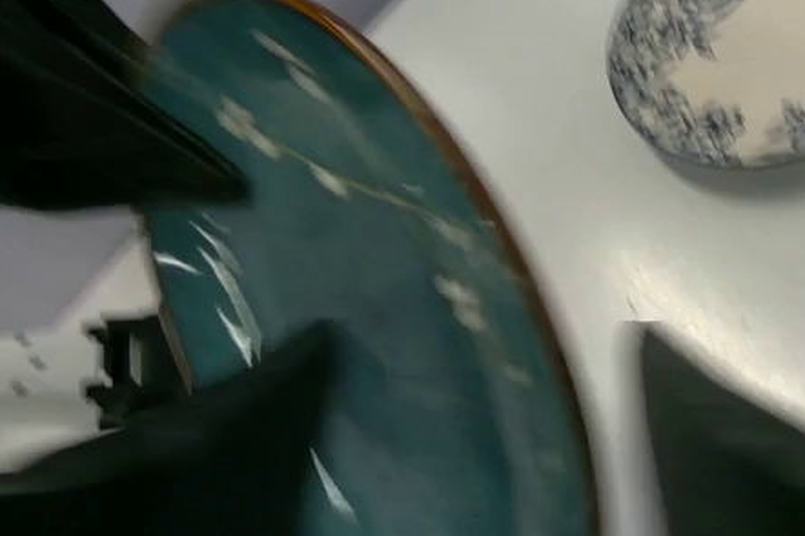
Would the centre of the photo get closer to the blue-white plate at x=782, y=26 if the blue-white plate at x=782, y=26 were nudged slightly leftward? yes
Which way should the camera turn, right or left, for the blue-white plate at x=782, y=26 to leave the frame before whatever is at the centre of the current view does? left
